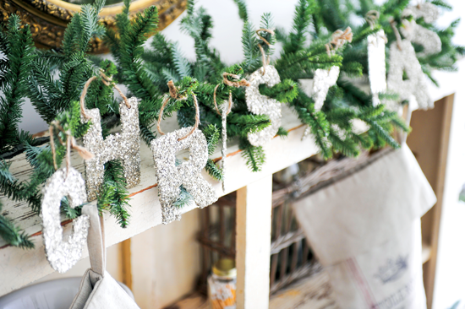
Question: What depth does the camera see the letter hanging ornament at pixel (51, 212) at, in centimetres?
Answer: 46.3 centimetres

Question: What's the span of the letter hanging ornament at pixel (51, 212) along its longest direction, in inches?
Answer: 5.1 inches

